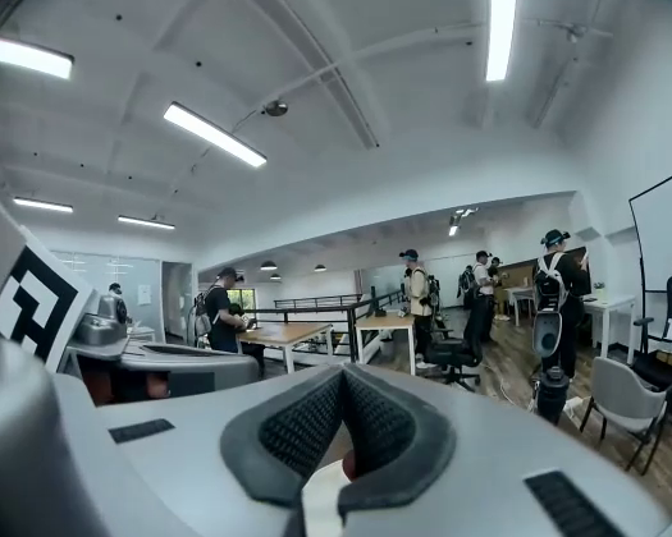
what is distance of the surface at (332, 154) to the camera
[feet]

It's roughly 9.7 ft from the lens.

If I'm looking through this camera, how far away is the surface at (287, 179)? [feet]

I'd estimate 11.0 ft.

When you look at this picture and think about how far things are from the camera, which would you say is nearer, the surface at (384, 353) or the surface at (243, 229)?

The surface at (384, 353) is closer.

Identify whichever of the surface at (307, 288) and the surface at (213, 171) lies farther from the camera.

My answer is the surface at (307, 288).

